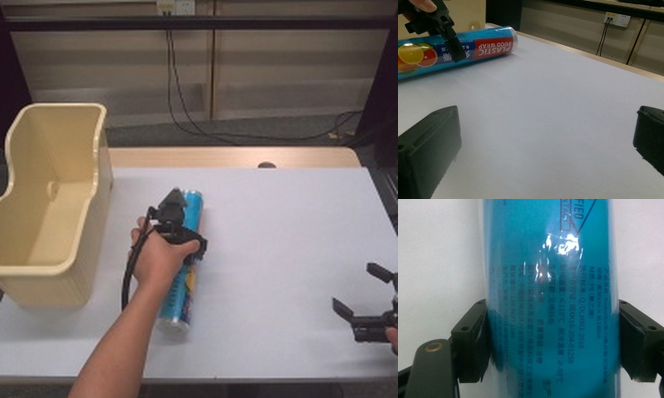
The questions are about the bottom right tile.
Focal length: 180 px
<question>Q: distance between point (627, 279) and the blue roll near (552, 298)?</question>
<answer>approximately 0.10 m</answer>
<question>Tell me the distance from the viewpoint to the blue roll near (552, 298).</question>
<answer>approximately 0.06 m</answer>
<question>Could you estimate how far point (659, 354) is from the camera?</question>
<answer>approximately 0.07 m</answer>
